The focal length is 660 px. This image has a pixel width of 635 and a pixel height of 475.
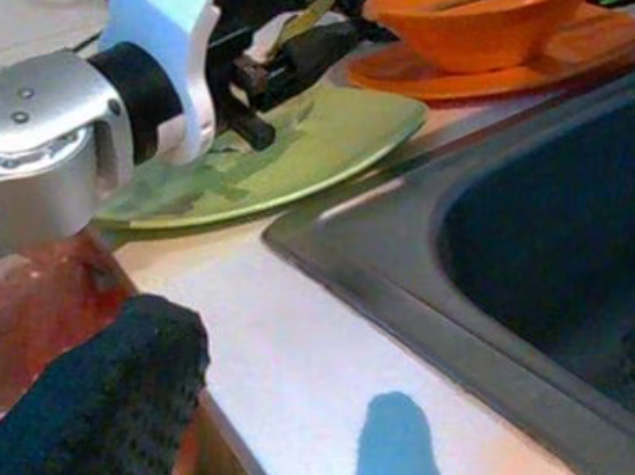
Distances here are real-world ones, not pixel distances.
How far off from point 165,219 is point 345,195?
9.9 cm

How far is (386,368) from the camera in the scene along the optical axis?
0.23m

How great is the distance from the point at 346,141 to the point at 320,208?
84mm

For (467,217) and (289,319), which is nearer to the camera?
(289,319)

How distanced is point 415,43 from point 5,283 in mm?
400

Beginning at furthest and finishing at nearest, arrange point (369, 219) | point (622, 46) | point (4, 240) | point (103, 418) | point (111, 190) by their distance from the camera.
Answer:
point (622, 46) > point (369, 219) > point (111, 190) > point (4, 240) > point (103, 418)

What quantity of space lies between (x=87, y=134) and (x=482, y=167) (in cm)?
20.8

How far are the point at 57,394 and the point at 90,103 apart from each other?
0.673 ft

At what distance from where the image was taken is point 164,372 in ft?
0.28

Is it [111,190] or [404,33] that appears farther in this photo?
[404,33]

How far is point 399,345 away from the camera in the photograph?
0.789ft

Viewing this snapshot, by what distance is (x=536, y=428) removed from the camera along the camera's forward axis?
186mm

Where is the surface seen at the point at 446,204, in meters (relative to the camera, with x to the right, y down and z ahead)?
(0.068, -0.017, 0.340)

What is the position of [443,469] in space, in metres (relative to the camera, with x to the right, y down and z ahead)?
(0.036, 0.067, 0.184)

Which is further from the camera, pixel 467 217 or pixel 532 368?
pixel 467 217

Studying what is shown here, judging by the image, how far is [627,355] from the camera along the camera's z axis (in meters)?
0.10

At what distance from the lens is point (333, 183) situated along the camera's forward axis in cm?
35.5

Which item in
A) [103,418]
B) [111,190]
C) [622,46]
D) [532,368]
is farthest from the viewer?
[622,46]

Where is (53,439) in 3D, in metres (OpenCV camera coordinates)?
(-0.026, 0.020, 0.066)

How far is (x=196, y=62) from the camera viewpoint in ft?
0.92

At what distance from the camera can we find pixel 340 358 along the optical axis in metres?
0.24

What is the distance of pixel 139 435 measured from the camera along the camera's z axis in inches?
3.13

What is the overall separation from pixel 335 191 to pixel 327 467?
19.3 cm
